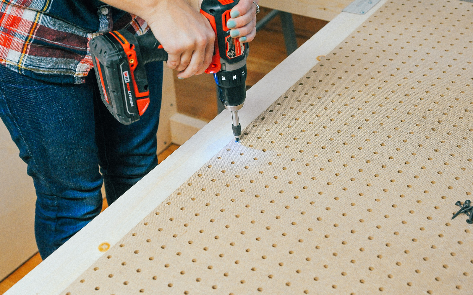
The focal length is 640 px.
Query: For a two-finger grasp, how wide is the drill battery pack?
Result: roughly 9.0cm
Query: Estimate the distance from the camera to the drill bit.
Result: 89.1cm, roughly.
